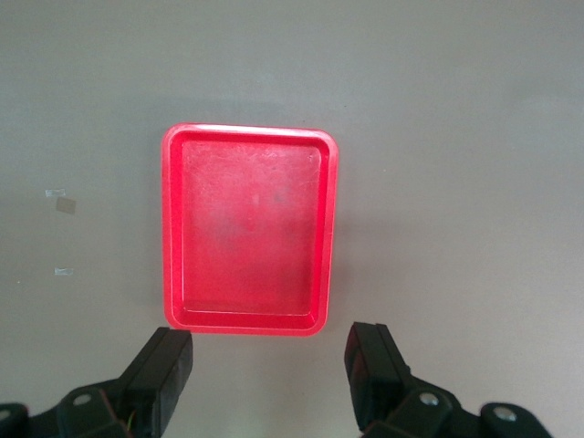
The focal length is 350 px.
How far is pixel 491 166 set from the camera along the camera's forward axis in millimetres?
570

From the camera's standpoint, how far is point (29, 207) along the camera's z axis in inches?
22.19

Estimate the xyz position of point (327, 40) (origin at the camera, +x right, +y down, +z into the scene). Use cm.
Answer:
(5.0, -27.2, 53.2)

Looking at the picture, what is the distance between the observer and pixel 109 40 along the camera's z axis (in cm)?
52.4

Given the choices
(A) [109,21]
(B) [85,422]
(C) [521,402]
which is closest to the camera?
(B) [85,422]

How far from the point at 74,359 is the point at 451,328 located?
66.4 cm

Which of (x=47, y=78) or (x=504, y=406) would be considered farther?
(x=47, y=78)

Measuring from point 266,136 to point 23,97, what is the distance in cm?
37.8

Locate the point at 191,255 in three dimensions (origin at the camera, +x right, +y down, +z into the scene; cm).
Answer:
(-17.0, 5.7, 58.2)

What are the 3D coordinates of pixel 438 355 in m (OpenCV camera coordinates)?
(0.258, 0.241, 0.627)

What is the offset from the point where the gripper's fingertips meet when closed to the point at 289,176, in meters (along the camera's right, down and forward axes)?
(0.003, -0.130, 0.400)

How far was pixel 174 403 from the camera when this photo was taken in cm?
13.8

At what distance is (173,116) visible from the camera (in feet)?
1.790

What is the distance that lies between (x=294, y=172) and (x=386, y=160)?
0.149 m

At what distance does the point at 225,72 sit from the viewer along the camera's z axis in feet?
1.759

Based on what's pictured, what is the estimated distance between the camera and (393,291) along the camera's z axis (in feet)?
1.982

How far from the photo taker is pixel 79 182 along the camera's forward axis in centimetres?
55.9

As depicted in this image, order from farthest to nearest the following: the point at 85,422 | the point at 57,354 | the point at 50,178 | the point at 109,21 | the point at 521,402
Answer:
the point at 521,402
the point at 57,354
the point at 50,178
the point at 109,21
the point at 85,422

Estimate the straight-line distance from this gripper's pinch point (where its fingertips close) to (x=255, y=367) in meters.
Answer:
0.503

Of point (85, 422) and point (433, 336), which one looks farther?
point (433, 336)

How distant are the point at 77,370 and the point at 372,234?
566mm

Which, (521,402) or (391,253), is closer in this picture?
(391,253)

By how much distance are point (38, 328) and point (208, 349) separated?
29.2 centimetres

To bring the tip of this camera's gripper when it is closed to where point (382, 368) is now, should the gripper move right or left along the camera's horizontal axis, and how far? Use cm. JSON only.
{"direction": "right", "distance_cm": 4.1}

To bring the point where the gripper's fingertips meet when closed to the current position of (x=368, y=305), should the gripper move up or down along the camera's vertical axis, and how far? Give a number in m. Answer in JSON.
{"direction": "down", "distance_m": 0.086}

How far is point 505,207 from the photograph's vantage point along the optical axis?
58.3cm

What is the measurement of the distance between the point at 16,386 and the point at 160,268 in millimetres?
340
